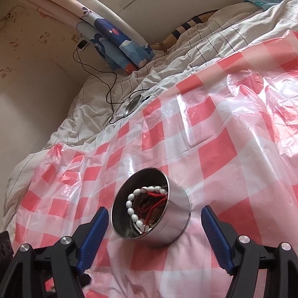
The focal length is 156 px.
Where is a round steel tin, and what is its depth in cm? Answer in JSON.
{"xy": [169, 222], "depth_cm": 16.0}
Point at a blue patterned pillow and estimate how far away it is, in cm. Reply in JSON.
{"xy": [113, 48], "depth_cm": 58.2}
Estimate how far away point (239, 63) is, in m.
0.221
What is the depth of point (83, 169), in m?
0.465
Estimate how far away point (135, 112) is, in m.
0.477
